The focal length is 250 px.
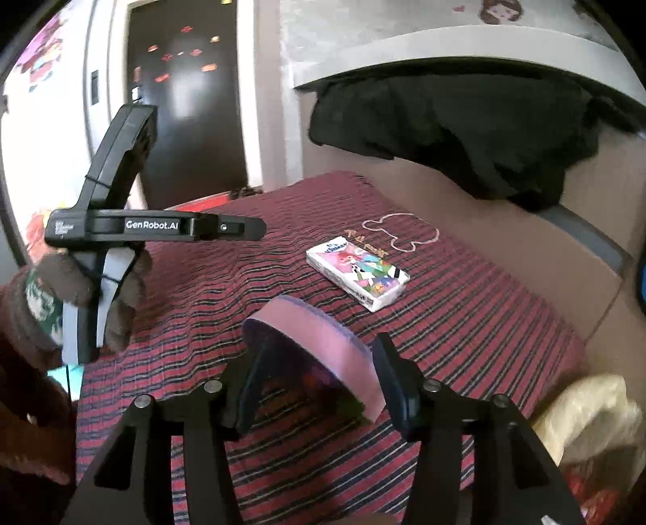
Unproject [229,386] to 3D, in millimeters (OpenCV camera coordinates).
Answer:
(-33, 40, 77)

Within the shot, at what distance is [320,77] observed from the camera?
19.92 inches

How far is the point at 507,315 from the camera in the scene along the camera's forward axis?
217 mm

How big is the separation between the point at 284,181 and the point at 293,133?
0.607 ft

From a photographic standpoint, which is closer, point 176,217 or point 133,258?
point 176,217

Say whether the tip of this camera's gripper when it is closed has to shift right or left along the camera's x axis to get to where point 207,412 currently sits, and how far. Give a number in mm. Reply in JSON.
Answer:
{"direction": "left", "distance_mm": 36}

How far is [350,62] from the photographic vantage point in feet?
1.246

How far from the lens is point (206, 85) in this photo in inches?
58.18

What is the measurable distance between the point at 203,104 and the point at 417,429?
7.735ft

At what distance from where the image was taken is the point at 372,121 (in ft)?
1.342

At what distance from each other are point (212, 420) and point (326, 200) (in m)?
0.453

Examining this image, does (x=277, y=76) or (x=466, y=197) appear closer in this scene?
(x=466, y=197)

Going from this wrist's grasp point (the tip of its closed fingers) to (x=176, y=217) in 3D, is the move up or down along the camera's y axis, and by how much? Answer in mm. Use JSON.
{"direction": "up", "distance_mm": 70}

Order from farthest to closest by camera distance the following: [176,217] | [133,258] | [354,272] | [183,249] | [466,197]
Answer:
[183,249] → [466,197] → [354,272] → [133,258] → [176,217]

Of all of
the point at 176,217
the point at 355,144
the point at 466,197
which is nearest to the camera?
the point at 176,217

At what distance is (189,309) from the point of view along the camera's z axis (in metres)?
0.244

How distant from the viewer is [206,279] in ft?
0.946

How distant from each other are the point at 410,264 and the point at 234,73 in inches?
89.02

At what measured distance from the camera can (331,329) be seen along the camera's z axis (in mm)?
129

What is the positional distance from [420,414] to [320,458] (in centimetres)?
10.3

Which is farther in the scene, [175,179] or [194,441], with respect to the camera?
[175,179]

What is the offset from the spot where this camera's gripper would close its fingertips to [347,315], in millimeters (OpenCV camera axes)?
(24, 4, 106)

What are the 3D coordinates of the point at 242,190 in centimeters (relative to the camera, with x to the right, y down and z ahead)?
(-71.7, -74.5, 207.1)

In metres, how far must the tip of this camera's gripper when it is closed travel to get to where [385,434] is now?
0.087

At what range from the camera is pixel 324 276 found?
275mm

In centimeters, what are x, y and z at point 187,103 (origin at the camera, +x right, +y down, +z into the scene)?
(-113.0, -143.3, 149.9)

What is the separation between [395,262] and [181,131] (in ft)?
7.216
